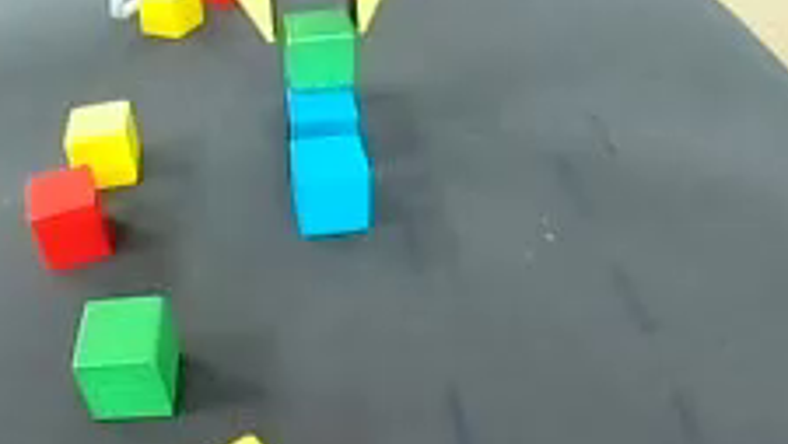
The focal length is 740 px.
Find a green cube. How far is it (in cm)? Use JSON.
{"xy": [124, 344], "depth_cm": 23.2}
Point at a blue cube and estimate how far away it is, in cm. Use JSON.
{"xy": [327, 162], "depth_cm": 30.0}
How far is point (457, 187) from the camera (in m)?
0.335
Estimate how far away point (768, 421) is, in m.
0.246
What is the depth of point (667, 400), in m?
0.254
